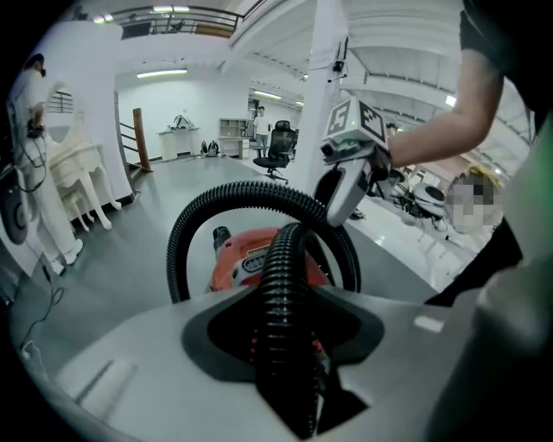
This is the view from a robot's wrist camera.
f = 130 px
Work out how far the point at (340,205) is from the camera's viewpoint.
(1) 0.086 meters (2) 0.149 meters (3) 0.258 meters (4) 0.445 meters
(2) 0.149 meters
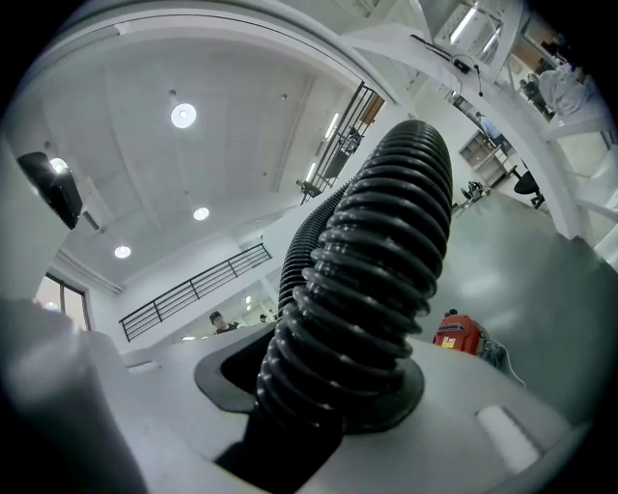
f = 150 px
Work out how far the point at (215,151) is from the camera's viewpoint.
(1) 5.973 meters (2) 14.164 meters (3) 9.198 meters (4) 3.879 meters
(4) 3.879 meters
